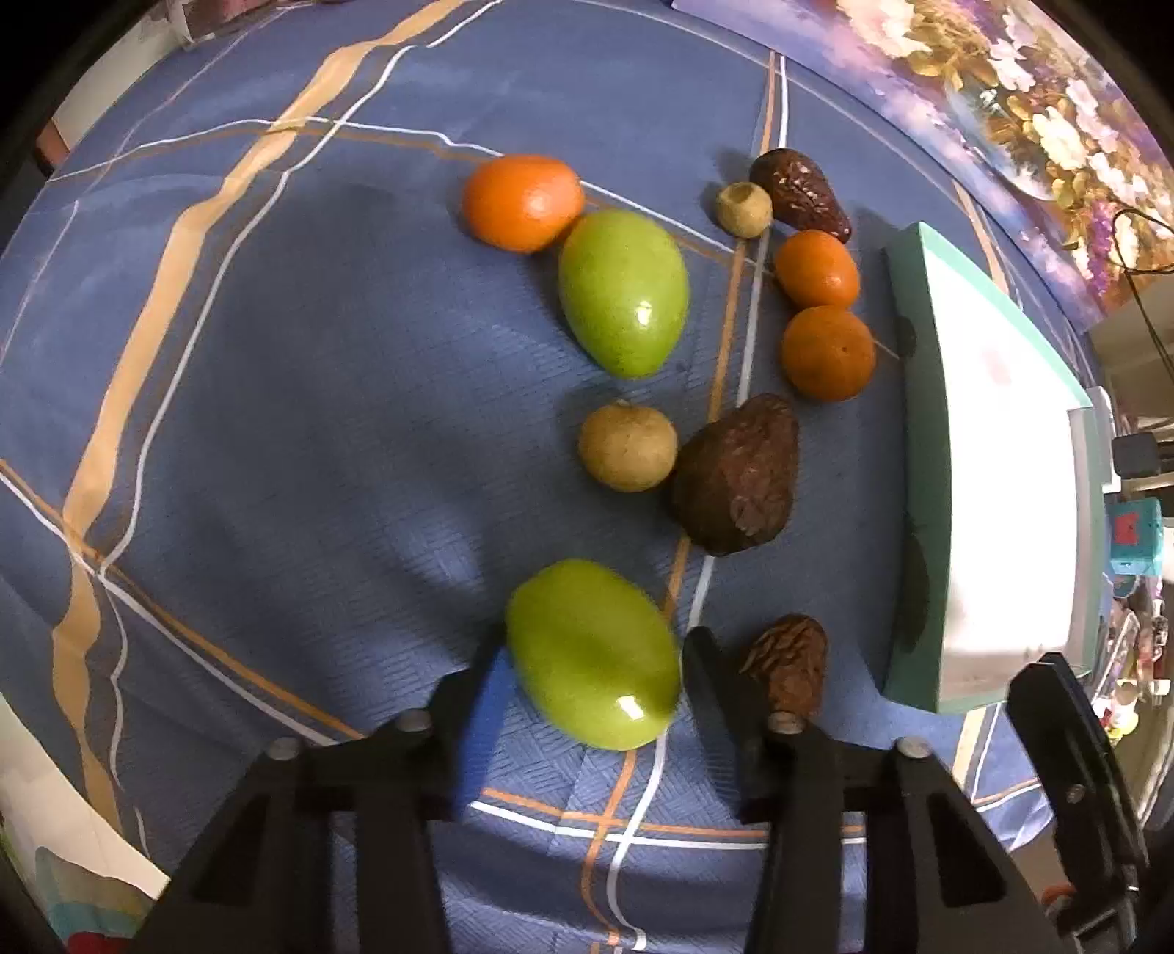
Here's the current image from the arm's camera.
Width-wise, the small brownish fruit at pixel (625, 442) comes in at 1 in.
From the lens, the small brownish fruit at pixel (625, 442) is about 4 in away.
